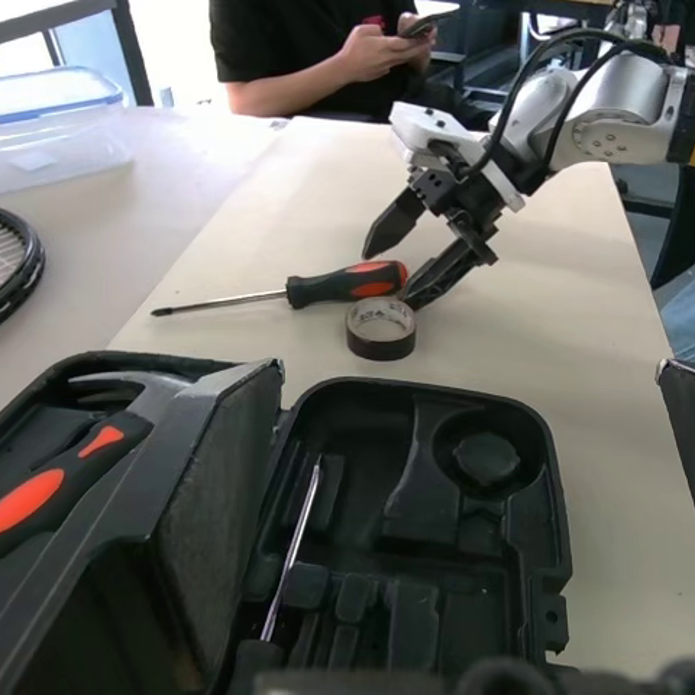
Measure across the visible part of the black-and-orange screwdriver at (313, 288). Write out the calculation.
Real size ≈ 18.5 cm
Opposite edges: (156, 316), (407, 273)
Apparent size = √((407 - 156)² + (316 - 273)²) = 255 px
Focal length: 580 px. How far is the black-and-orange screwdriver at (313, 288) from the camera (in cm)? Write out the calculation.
Distance from the camera = focal length · real size / apparent size = 580 · 18.5 / 255 = 42.1 cm
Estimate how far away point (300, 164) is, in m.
0.64
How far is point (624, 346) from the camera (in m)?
0.40
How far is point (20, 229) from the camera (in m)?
0.48
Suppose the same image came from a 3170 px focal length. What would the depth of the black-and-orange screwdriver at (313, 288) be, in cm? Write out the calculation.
Distance from the camera = focal length · real size / apparent size = 3170 · 18.5 / 255 = 230.0 cm
